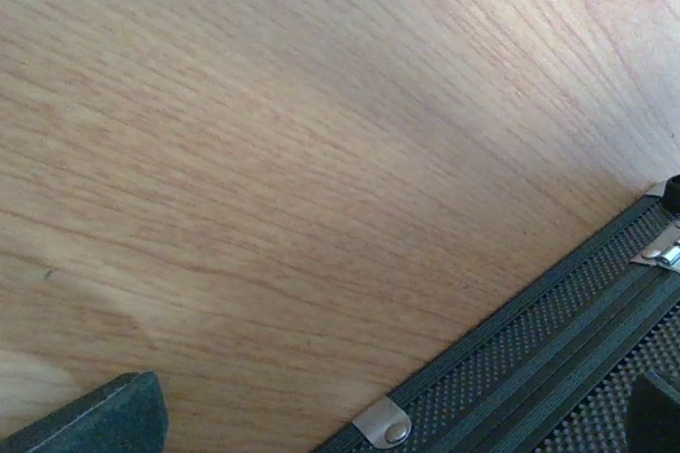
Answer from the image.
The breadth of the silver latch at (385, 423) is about 1 cm.
